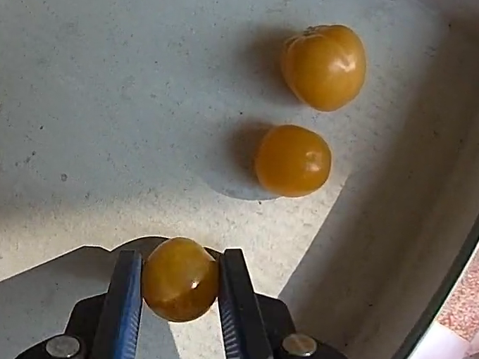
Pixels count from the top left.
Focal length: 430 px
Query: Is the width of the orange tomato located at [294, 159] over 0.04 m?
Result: no
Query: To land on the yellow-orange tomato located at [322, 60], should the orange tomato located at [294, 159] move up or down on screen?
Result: up
